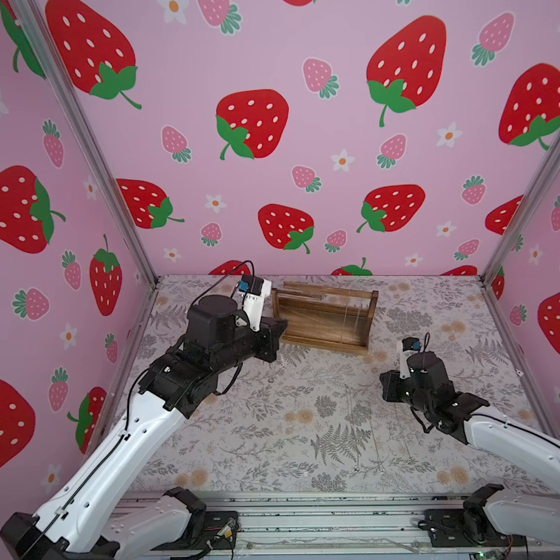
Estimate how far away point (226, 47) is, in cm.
75.9
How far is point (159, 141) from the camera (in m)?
0.913
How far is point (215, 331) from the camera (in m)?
0.505
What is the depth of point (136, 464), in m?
0.438
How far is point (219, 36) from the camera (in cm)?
75.0
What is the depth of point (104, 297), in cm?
98.4
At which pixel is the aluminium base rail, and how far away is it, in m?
(284, 537), 0.753 m
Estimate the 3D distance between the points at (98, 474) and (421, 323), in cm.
94.6
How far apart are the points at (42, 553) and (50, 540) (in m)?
0.011
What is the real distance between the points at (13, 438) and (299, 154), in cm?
90.5
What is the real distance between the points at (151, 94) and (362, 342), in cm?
82.9
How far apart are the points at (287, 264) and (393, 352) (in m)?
0.467
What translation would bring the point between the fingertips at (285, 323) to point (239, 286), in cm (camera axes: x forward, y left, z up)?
-11.9, 7.0, 6.5
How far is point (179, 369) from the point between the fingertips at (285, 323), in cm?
25.8
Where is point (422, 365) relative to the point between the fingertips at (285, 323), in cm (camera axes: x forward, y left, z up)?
-3.2, -26.0, -7.8
